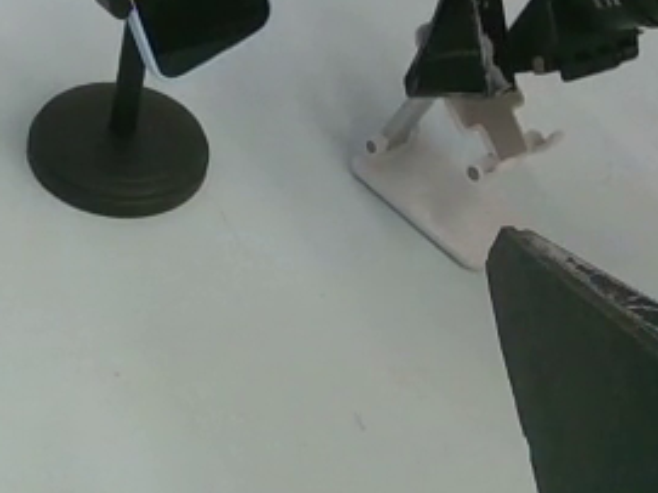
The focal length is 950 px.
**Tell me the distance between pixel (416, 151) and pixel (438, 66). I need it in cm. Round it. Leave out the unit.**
14

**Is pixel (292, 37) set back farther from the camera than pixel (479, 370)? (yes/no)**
Yes

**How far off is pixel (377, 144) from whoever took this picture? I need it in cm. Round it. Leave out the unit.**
63

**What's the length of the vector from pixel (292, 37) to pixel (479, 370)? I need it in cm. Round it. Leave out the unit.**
31

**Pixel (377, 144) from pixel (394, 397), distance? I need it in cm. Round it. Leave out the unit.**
19

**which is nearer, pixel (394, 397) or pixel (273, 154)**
pixel (394, 397)

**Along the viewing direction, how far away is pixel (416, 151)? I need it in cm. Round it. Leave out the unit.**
66

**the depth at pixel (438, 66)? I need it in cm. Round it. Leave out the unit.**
53

